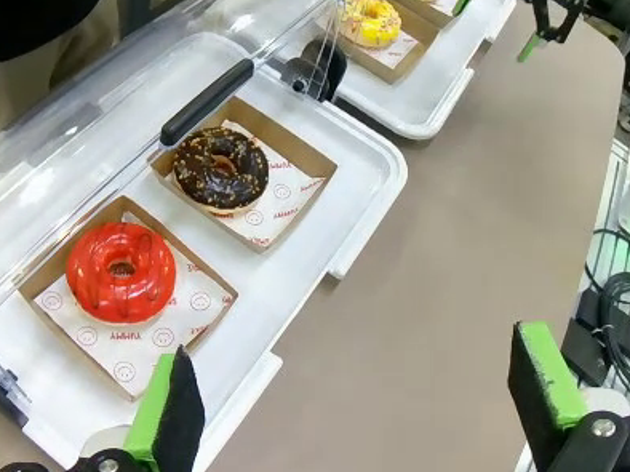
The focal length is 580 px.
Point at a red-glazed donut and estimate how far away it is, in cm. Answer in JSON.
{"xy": [119, 263], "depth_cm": 49.7}
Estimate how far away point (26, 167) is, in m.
0.53
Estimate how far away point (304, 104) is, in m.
0.74
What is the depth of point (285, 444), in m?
0.47
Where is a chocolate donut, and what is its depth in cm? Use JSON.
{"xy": [223, 172], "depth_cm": 58.7}
